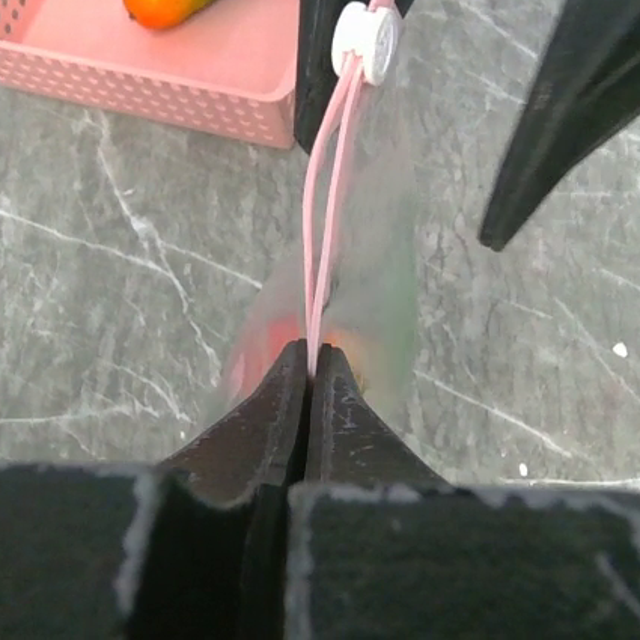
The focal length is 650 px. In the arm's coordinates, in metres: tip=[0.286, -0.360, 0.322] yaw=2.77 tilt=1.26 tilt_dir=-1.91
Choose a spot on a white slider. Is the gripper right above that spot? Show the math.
White slider: pixel (366, 39)
Spot straight below the gripper: (382, 475)
Offset right in the image ≈ 0.012 m, ignoring height (the point only appears left of the landing spot because of the viewpoint)
Offset up in the image ≈ 0.070 m
Image right, in the arm's axes = (cos(yaw), sin(yaw)) = (cos(2.77), sin(2.77)) = (-0.932, 0.363)
Image up, in the arm's axes = (-sin(yaw), cos(yaw)) = (-0.363, -0.932)
Move = offset right × image right + offset up × image up = 0.012 × (-0.932, 0.363) + 0.070 × (-0.363, -0.932) = (-0.037, -0.061) m
New position = tip + move = (0.286, -0.360) + (-0.037, -0.061) = (0.249, -0.421) m
Length of the move = √((-0.037)² + (-0.061)²) = 0.071 m
Lined up (within 0.02 m)? 0.071 ≥ 0.02, so no
